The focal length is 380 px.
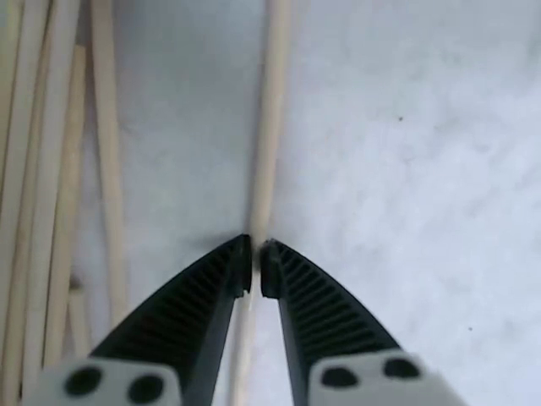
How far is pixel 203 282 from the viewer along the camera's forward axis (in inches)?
4.15

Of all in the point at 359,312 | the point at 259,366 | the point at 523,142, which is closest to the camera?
the point at 359,312

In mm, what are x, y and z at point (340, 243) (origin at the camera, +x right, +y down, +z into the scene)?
(24, 15, 124)

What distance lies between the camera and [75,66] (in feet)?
0.360

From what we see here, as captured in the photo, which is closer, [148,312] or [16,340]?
[148,312]

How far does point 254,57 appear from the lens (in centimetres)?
10.8

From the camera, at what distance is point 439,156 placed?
0.115 metres

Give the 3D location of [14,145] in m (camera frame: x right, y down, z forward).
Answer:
(-0.076, -0.016, 0.116)

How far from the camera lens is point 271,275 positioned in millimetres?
114

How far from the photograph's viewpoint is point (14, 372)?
13.5cm

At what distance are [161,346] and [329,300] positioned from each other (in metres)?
0.042

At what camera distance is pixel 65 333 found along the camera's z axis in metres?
0.135

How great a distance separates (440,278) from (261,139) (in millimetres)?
74

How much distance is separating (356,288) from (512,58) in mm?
82

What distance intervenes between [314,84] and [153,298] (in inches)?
2.87

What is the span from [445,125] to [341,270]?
5.5cm

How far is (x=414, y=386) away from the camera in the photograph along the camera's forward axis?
0.232 feet

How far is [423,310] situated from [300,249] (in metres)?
0.047

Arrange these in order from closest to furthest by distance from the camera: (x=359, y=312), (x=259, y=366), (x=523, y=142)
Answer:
(x=359, y=312) → (x=523, y=142) → (x=259, y=366)

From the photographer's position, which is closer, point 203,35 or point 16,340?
point 203,35

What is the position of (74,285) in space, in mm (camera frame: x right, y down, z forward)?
(-64, 30, 130)

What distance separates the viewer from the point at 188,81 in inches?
4.35

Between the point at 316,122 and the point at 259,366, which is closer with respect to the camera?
the point at 316,122
